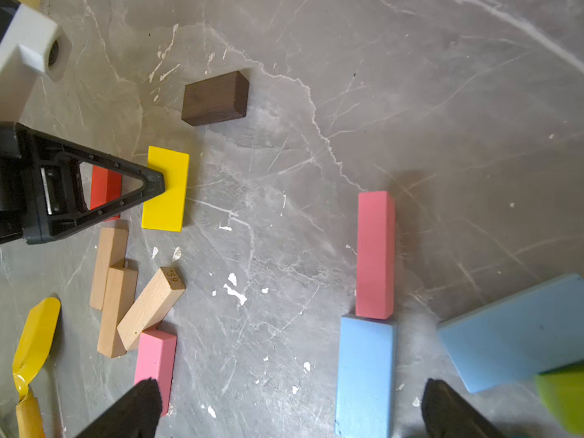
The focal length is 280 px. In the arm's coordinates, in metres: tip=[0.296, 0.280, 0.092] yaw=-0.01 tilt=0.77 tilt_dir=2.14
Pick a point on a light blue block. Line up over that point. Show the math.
Light blue block: pixel (364, 382)
Where the gripper would land: (345, 352)
Gap right in the image ≈ 0.010 m
Gap up in the image ≈ -0.013 m
Image right, in the arm's axes = (cos(yaw), sin(yaw)) = (cos(-0.01), sin(-0.01)) = (1.000, -0.010)
Image up, in the arm's axes = (-sin(yaw), cos(yaw)) = (0.010, 1.000)
Move = gap right × image right + gap up × image up = 0.010 × (1.000, -0.010) + (-0.013) × (0.010, 1.000) = (0.010, -0.013) m
New position = tip + move = (0.296, 0.280) + (0.010, -0.013) = (0.306, 0.267) m
Distance to move = √(0.010² + (-0.013)²) = 0.016 m
Lined up to begin with (within 0.02 m)? 0.016 < 0.02, so yes
